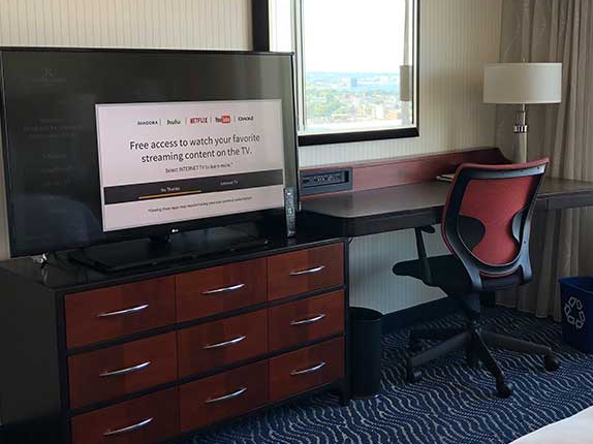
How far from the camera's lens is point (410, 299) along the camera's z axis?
14.1 ft

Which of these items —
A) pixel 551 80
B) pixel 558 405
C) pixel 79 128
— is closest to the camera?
pixel 79 128

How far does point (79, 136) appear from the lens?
2.70m

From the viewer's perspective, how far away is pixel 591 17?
158 inches

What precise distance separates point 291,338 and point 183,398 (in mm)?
475

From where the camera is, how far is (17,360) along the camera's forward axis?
2.82 meters

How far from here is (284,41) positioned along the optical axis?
11.6 feet

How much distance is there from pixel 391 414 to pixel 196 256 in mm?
1009

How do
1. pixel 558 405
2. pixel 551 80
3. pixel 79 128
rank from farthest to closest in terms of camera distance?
pixel 551 80, pixel 558 405, pixel 79 128

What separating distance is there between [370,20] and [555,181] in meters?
1.28

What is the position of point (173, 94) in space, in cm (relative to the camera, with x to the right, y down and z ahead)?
(-43, -45, 290)

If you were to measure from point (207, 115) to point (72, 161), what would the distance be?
1.72 feet

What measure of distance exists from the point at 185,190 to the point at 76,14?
2.39 ft

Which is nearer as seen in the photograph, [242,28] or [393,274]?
[242,28]

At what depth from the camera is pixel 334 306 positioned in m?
3.19

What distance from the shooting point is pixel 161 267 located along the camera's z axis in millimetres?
2754

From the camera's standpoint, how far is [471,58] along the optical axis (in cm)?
437

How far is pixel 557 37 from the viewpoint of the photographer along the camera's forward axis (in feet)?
13.7

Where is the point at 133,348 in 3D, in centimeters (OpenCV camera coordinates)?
(-51, 40, 268)

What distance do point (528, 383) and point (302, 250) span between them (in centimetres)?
121

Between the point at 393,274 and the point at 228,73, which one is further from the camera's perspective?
the point at 393,274

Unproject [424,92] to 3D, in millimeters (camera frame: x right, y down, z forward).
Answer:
(656, -669, 4143)

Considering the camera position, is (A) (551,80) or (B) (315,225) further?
(A) (551,80)
